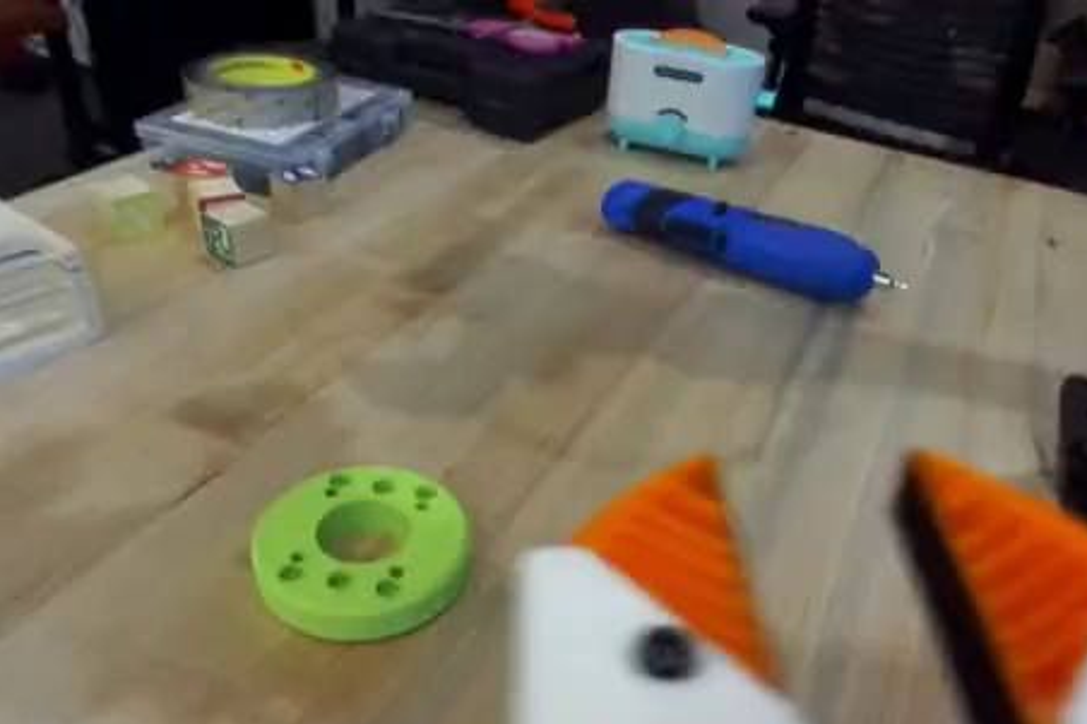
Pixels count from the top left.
the screwdriver width: 46 mm
